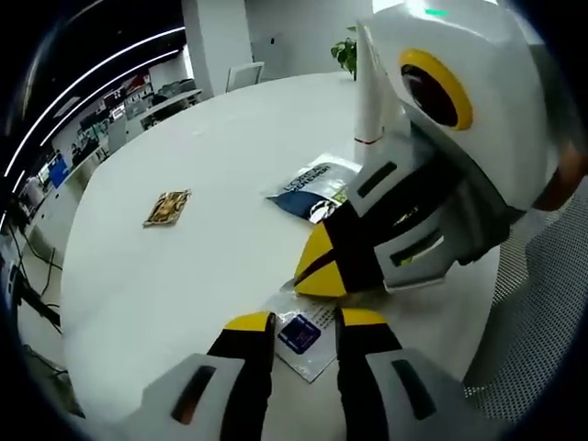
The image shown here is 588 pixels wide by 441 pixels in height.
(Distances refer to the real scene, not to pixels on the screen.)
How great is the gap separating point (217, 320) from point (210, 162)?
0.249m

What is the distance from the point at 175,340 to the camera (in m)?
0.110

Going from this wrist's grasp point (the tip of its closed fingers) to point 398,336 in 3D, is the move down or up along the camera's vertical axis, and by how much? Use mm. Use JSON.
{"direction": "down", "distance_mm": 32}

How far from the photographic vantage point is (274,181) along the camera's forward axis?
23.1 cm

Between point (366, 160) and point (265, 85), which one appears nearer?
point (366, 160)

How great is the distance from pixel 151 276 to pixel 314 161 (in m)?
0.241

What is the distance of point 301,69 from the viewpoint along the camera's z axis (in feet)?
7.762

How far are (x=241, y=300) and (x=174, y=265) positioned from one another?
84 millimetres

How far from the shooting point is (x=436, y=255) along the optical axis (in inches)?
2.60

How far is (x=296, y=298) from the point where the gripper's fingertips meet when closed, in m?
0.012

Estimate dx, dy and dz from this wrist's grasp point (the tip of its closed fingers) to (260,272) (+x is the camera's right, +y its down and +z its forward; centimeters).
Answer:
(-2.8, -0.8, 2.7)

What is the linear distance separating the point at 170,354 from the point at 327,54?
10.126 feet

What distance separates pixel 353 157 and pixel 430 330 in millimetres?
231

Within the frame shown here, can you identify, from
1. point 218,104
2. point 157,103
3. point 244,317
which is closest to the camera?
point 244,317

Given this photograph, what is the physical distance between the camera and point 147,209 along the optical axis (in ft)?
0.732

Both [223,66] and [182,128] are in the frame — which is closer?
[182,128]

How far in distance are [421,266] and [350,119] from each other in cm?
37.7

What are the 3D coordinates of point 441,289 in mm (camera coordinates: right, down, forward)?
(119, 58, 121)

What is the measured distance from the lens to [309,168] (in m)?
0.240

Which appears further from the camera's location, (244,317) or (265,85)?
(265,85)

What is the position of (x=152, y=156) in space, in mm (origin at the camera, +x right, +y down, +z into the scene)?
(-369, -159, 368)

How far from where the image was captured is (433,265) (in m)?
0.066

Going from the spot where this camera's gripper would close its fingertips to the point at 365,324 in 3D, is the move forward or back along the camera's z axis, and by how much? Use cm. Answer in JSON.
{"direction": "back", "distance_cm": 4.6}

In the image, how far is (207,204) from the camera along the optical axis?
214mm

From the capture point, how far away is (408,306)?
0.389 ft

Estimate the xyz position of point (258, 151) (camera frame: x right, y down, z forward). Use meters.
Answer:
(-0.063, -0.108, 0.289)

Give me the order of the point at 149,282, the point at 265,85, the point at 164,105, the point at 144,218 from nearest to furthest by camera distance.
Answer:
the point at 149,282
the point at 144,218
the point at 265,85
the point at 164,105
